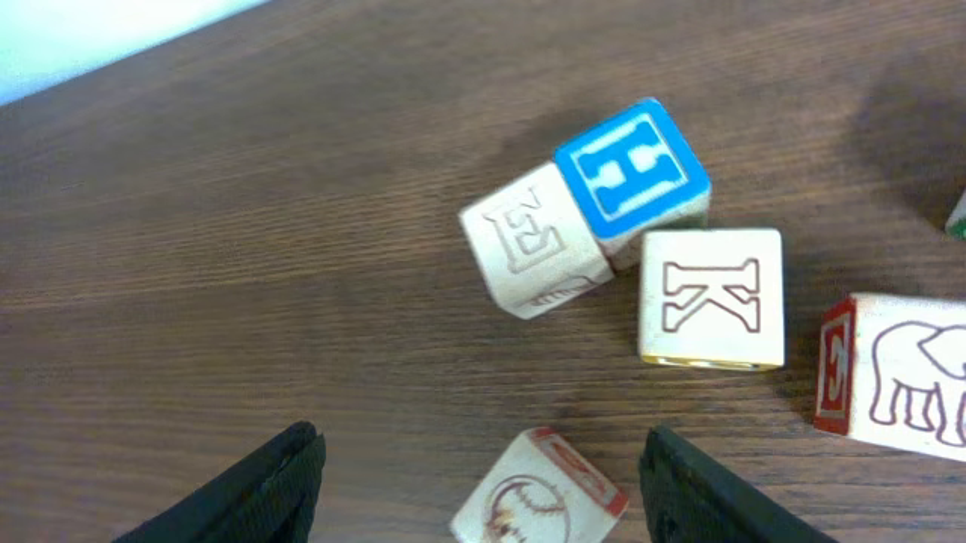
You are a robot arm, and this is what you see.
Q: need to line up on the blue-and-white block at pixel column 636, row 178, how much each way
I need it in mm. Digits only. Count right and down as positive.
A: [+40, -40]
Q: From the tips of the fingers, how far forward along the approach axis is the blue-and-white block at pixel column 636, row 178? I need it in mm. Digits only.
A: 52
